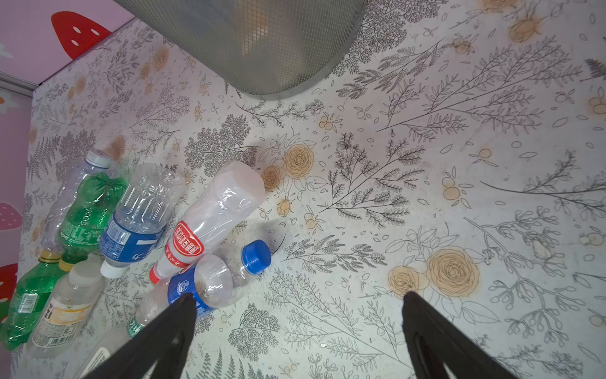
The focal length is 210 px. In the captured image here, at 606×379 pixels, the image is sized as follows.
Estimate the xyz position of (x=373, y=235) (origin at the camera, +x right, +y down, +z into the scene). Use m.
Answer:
(0.075, 0.048, 0.217)

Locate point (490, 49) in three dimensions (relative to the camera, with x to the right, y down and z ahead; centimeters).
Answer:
(17.7, -11.7, 19.6)

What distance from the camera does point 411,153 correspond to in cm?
21.1

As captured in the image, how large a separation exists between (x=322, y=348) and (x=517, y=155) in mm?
250

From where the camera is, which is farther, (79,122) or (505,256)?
(79,122)

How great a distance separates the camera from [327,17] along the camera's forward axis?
0.193 m

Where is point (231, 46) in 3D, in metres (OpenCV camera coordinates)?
(-0.060, -0.114, 0.186)

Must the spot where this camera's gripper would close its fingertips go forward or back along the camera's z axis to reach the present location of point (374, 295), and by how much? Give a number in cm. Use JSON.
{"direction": "forward", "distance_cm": 11.6}

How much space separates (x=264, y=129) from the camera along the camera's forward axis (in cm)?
28.1

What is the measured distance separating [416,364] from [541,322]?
16.7 cm

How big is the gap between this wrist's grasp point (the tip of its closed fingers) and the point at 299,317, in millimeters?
167

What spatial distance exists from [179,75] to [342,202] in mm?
336

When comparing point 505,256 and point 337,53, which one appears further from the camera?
point 337,53

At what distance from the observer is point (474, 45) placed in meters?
0.201

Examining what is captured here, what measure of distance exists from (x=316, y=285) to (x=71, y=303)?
0.385m

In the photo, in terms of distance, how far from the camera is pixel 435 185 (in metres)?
0.201

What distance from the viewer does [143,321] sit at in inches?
10.64

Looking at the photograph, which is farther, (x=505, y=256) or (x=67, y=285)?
(x=67, y=285)

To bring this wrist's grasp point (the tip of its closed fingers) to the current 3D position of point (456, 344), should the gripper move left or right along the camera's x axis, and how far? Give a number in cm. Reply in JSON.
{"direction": "right", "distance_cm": 4.9}

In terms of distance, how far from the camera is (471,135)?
194 millimetres

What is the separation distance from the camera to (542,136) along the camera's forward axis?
0.578 feet

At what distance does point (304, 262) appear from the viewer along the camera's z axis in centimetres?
24.1

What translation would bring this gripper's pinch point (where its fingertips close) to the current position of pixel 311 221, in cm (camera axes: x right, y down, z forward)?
(1.5, -1.1, 14.8)

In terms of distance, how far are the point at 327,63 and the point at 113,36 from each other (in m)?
0.564

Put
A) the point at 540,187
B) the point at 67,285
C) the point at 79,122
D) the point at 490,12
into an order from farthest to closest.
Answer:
1. the point at 79,122
2. the point at 67,285
3. the point at 490,12
4. the point at 540,187

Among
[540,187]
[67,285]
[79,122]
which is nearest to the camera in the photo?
[540,187]

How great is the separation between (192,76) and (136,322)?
339mm
